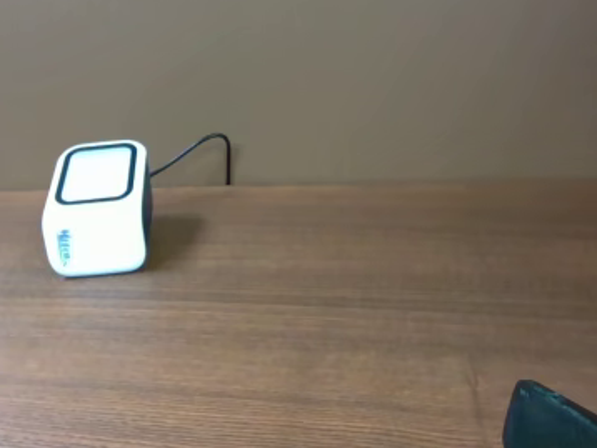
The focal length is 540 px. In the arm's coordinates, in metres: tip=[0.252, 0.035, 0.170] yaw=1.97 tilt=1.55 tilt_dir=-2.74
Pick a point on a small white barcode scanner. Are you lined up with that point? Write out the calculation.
Small white barcode scanner: at (100, 209)
Spot straight below the gripper: below the image
Error right in the image ~ -0.139 m
Error up in the image ~ 0.352 m
Image right, in the arm's axes = (cos(yaw), sin(yaw)) = (cos(1.97), sin(1.97)) = (-0.389, 0.921)
Image up, in the arm's axes = (-sin(yaw), cos(yaw)) = (-0.921, -0.389)
Move = error right * image right + error up * image up = -0.139 * (-0.389, 0.921) + 0.352 * (-0.921, -0.389) = (-0.270, -0.265) m
Target = tip + move = (0.252, 0.035) + (-0.270, -0.265) = (-0.018, -0.230) m
Distance to move = sqrt((-0.270)**2 + (-0.265)**2) = 0.378 m
Lined up (within 0.02 m)? 0.378 >= 0.02, so no
